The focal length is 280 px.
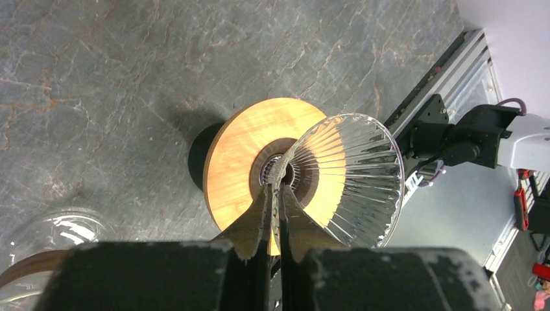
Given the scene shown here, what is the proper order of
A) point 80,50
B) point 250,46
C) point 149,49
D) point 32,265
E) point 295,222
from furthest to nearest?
point 250,46 → point 149,49 → point 80,50 → point 32,265 → point 295,222

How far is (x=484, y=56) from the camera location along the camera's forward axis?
60.6cm

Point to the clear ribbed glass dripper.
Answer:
[351,171]

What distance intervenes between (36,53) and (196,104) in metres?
0.142

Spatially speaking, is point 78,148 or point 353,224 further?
point 78,148

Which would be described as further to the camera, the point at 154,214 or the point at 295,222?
the point at 154,214

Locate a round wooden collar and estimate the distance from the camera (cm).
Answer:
(237,156), 19.0 cm

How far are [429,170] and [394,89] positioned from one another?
17.9 centimetres

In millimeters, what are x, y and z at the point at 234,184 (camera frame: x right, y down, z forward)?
(-31, 20, 192)

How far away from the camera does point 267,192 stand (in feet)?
0.420

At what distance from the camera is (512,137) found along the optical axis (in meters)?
0.361

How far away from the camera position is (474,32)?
1.941 feet

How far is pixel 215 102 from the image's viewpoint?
323 mm

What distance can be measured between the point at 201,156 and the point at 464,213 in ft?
2.039

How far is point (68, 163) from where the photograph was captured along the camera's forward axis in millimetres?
260

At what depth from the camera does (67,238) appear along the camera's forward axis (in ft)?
0.872

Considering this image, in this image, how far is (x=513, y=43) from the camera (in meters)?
0.570

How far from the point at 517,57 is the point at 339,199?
2.114 feet

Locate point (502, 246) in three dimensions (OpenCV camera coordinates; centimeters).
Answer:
(60.8, 24.7, 75.6)
